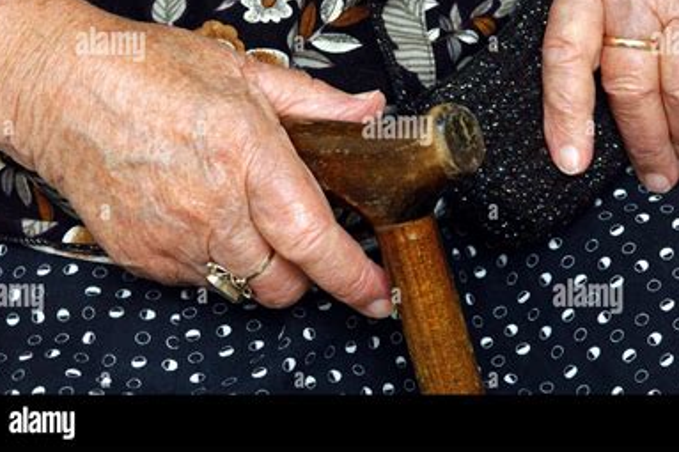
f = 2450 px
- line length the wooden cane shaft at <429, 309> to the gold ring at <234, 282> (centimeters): 9
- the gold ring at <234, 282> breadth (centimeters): 2
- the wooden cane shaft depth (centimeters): 104
